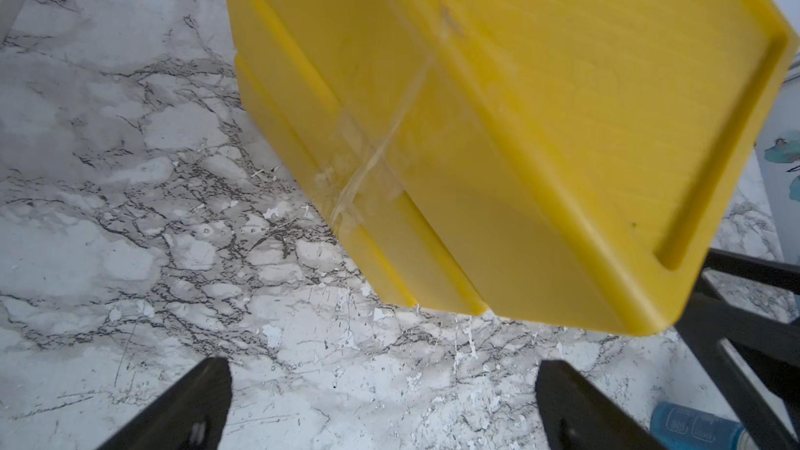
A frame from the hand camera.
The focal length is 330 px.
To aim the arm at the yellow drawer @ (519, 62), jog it 3.8 cm to the right and 7.6 cm up.
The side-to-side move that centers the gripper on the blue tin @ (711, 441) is 30.8 cm to the right.
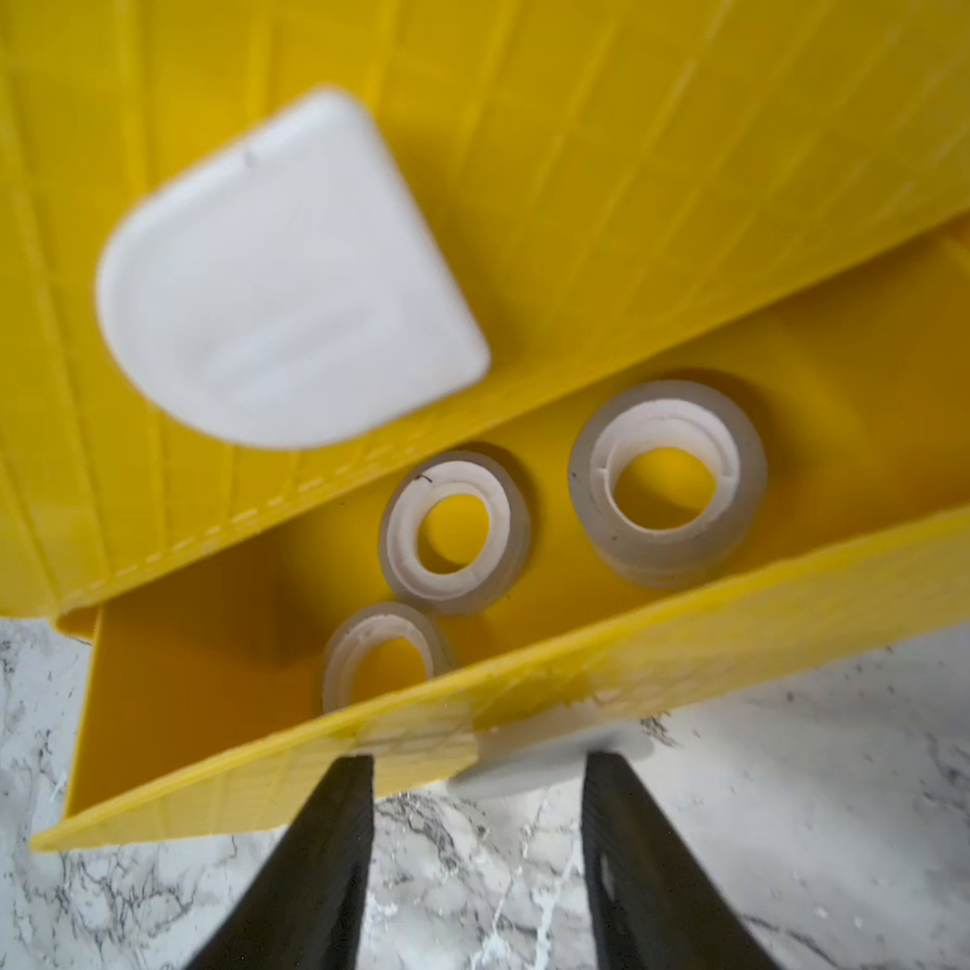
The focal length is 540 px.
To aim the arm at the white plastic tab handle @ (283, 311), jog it 2.0 cm to the left and 7.7 cm up.
